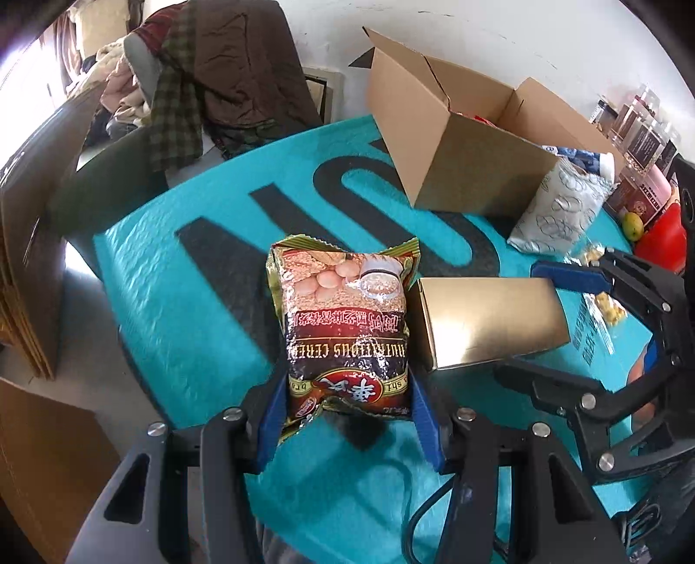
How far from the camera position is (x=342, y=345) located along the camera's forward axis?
99mm

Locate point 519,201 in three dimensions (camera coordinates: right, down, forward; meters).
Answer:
(0.151, -0.079, 0.186)

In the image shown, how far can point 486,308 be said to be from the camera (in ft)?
0.373

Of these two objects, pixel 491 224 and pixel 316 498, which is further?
pixel 491 224

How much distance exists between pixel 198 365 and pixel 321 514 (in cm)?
9.3

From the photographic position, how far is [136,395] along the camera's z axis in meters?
0.096

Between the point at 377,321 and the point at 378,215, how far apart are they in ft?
0.347

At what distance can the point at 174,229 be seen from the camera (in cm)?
14.7

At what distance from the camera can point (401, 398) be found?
99 millimetres

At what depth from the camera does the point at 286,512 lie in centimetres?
8.8

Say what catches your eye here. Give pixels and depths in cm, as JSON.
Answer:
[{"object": "bench", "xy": [183, 278], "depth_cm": 13.3}, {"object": "cereal bag", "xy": [345, 330], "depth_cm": 10.1}]

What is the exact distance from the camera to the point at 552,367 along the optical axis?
0.468 ft

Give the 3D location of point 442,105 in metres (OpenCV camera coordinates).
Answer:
(0.058, -0.113, 0.122)

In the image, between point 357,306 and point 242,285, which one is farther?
point 242,285

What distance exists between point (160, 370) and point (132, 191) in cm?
79.1

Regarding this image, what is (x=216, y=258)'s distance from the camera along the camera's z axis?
144 mm

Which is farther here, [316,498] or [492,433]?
[316,498]

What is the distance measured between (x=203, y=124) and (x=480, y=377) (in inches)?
27.78
